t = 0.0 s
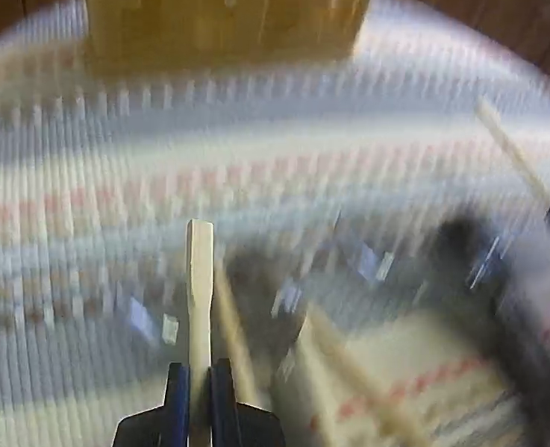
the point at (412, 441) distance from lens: 170 mm
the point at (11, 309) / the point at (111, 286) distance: 44 mm
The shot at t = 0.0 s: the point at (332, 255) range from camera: 216 mm
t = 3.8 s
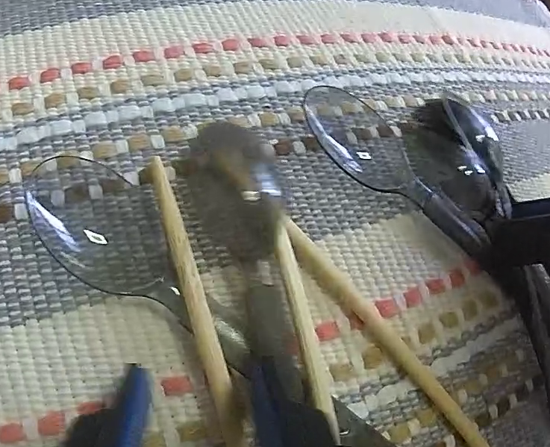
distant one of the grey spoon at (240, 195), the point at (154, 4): the point at (154, 4)
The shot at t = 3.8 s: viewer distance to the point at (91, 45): 168 mm
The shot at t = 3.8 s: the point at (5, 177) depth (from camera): 134 mm
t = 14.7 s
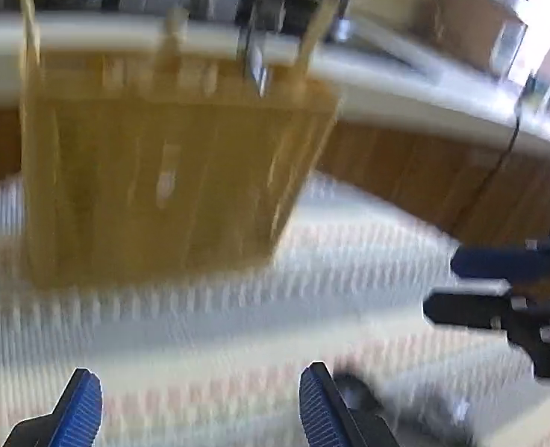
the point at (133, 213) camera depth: 254 mm
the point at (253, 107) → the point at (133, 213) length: 91 mm
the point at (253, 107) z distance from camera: 241 mm
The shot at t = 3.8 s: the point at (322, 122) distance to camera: 185 mm
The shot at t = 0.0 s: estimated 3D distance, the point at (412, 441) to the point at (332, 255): 92 mm
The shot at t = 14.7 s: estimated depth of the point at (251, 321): 306 mm
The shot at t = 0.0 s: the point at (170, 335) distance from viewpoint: 175 mm
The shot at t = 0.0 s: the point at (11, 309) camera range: 164 mm
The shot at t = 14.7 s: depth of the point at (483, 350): 364 mm
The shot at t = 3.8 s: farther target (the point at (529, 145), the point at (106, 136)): the point at (529, 145)
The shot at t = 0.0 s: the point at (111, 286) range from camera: 181 mm
